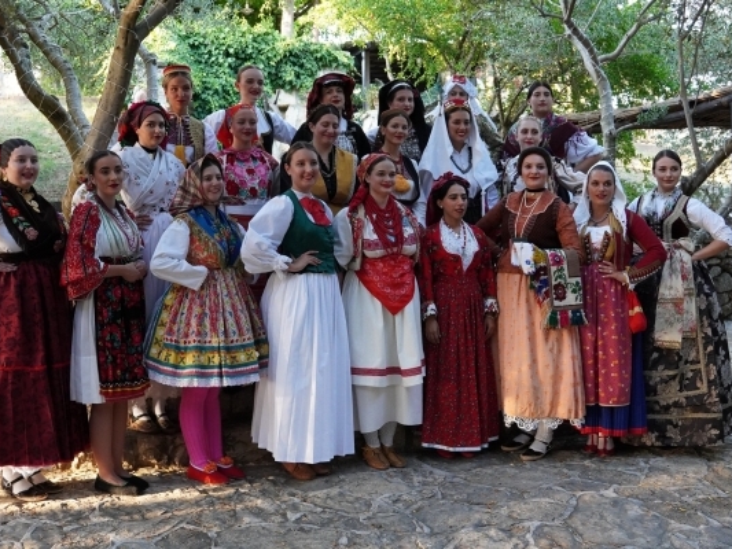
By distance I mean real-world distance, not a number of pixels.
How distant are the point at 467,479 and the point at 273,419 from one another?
1.11 m

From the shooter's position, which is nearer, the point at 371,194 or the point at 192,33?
the point at 371,194

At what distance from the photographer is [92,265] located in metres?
3.98

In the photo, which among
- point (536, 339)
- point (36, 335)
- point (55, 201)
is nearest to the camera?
point (36, 335)

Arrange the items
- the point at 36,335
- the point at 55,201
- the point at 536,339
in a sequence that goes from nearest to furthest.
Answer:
the point at 36,335
the point at 536,339
the point at 55,201

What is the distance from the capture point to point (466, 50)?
16031 mm

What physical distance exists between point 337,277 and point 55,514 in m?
1.85

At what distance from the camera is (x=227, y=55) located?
49.8ft

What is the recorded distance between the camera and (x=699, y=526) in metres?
4.00

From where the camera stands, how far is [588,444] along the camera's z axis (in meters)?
5.08

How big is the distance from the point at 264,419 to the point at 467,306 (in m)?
1.32

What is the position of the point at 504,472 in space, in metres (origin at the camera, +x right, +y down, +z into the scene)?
(0.77, 1.10, 4.72)

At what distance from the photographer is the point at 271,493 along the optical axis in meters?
4.36

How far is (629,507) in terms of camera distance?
4.18 meters

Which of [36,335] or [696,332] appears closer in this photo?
[36,335]

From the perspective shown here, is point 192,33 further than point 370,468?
Yes

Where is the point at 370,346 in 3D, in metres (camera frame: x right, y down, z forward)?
(0.02, 0.40, 4.66)

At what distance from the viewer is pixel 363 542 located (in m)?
3.78

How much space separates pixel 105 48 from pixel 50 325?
705 cm

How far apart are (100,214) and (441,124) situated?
2284mm

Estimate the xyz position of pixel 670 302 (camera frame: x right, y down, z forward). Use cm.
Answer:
(176, 16, 494)

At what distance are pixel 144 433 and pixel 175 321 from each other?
0.93 meters

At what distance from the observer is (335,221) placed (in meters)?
4.72
